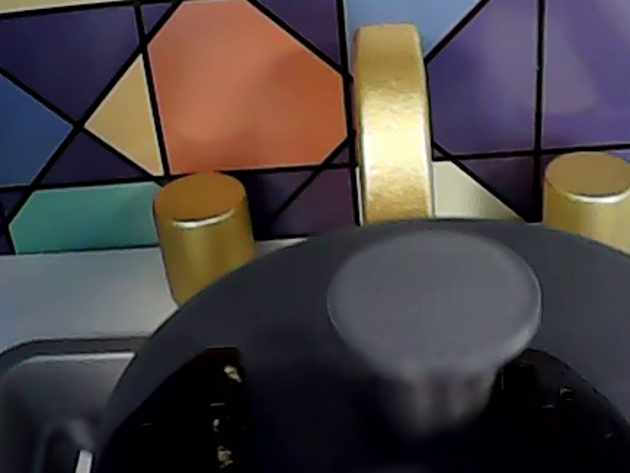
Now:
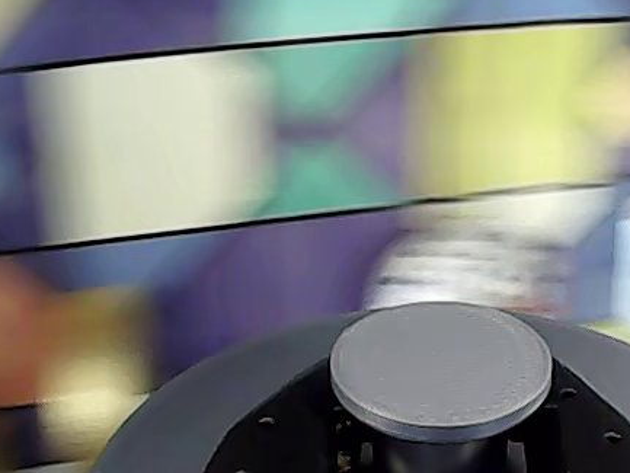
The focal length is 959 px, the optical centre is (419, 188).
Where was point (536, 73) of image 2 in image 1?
out of view
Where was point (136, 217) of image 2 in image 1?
out of view
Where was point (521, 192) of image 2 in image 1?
out of view
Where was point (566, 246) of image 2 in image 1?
out of view
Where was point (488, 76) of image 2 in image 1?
out of view
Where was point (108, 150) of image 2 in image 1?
out of view
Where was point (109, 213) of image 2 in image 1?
out of view
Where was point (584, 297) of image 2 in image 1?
out of view
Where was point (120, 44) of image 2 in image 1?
out of view
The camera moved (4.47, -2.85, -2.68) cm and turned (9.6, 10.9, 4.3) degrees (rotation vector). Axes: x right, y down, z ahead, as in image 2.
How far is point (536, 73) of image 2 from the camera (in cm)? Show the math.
Match in image 1: out of view, so can't triangulate
Estimated depth: about 32.5 cm
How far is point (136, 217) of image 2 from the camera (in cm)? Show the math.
Match in image 1: out of view, so can't triangulate
Estimated depth: about 29.4 cm
